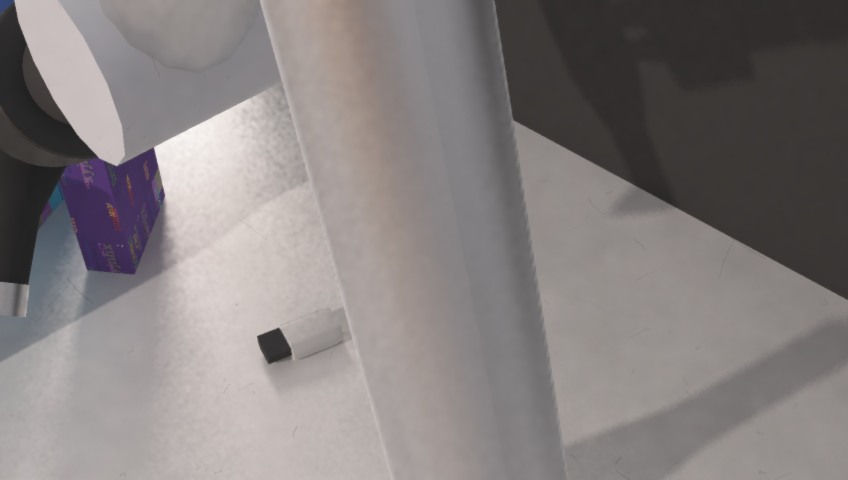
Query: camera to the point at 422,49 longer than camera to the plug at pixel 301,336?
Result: No.
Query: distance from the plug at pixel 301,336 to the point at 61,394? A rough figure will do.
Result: 0.17 m.
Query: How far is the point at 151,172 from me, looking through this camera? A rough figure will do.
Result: 0.97 m.
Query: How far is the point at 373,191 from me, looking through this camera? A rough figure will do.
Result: 0.32 m.
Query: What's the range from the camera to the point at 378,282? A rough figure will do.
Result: 0.33 m.
